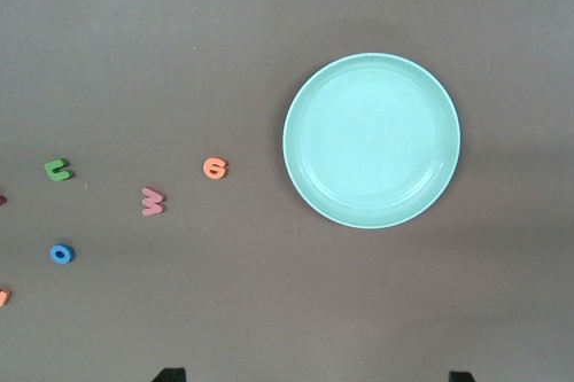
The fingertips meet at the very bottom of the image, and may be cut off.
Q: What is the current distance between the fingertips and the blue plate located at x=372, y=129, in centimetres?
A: 38.9
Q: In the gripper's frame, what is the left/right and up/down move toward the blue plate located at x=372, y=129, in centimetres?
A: 3.9 right, 12.3 up
